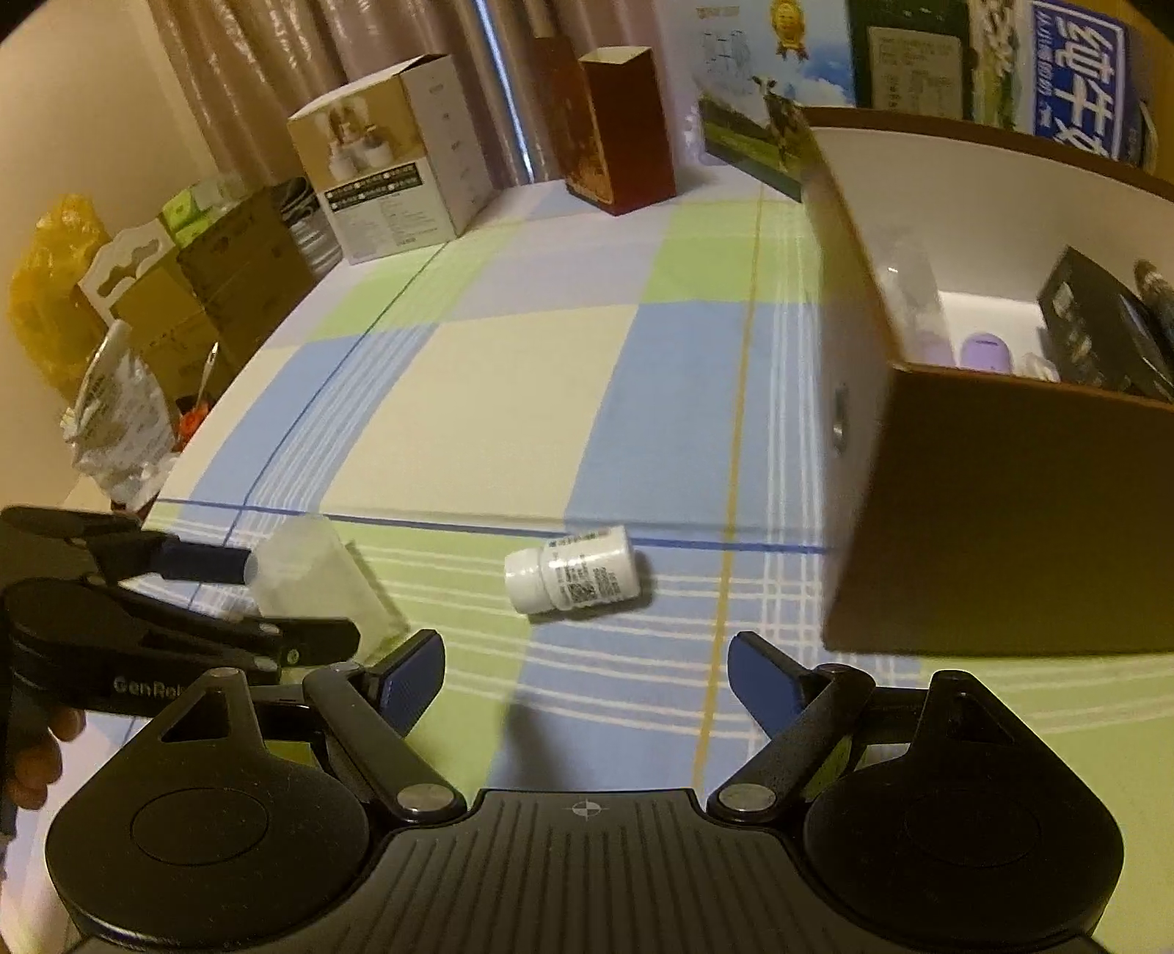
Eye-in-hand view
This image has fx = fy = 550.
From the camera's view, relative to the open brown cardboard box seen at [990, 498], the white pill bottle is on the left.
With the open brown cardboard box seen at [990, 498] as the reference, the dark red box seen at [625, 132] lies to the left in the picture.
In terms of distance from the viewer, the white product box seen at [390, 176] is, compared with the open brown cardboard box seen at [990, 498], farther.
Since the white product box seen at [390, 176] won't move, the white pill bottle must go to the left in the image to meet it.
the depth move for the dark red box seen at [625, 132] to reach the open brown cardboard box seen at [990, 498], relative to the camera, is closer
In this shot, the vertical image direction of the dark red box seen at [625, 132] with respect to the open brown cardboard box seen at [990, 498] is up.
